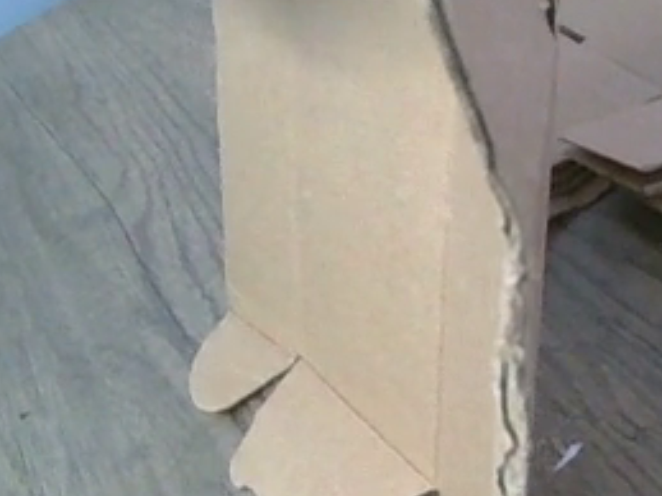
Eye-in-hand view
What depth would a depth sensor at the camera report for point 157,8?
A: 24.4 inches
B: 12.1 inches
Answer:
A
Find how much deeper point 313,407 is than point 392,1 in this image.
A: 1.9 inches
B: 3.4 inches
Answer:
B
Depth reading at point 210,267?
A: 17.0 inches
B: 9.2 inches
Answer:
A
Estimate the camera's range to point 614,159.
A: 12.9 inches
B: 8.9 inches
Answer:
A
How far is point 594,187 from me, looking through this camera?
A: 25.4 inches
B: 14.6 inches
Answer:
B
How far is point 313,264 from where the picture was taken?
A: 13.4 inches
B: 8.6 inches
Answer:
A
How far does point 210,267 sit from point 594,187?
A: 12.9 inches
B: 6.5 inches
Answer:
B
